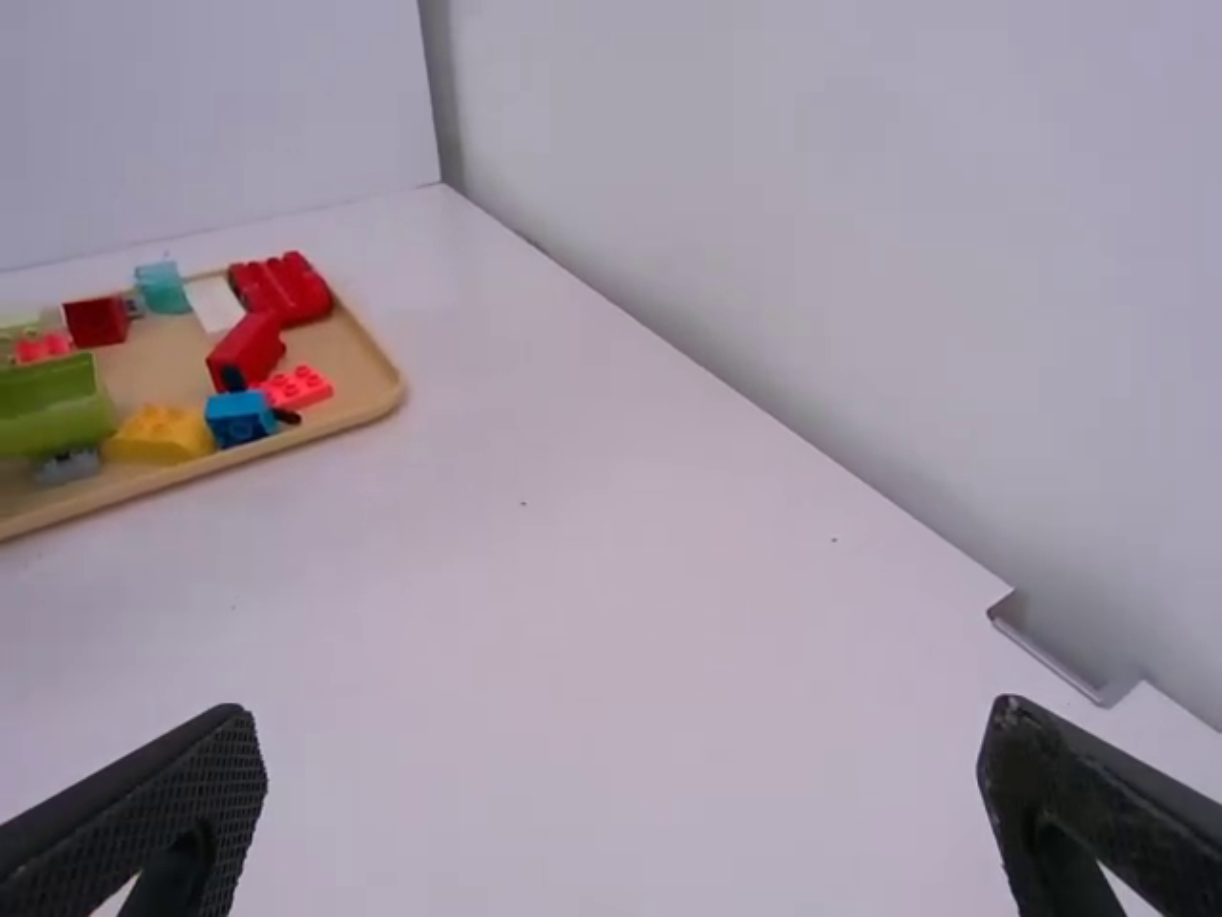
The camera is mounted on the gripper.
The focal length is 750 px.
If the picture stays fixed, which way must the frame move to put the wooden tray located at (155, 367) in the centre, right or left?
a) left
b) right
a) left
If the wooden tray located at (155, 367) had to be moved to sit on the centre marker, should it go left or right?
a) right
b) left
a) right
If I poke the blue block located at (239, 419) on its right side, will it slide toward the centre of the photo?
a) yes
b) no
b) no
